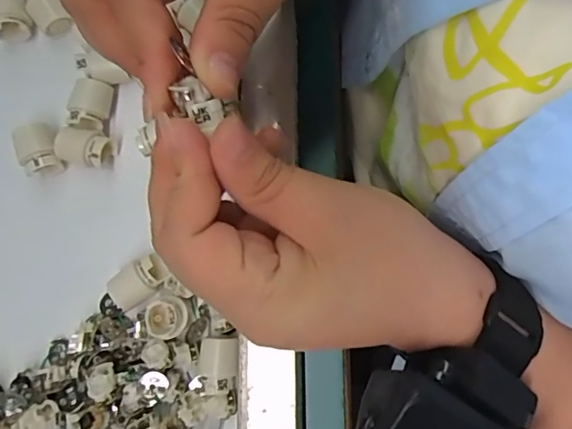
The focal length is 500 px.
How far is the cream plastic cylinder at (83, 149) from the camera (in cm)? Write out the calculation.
Opposite edges: (53, 142), (113, 153)
Physical span ~ 3.4 cm
Apparent span = sqrt((113 - 53)**2 + (153 - 142)**2) = 61 px
Distance from the camera = focal length * physical span / apparent span = 500 * 3.4 / 61 = 27.9 cm
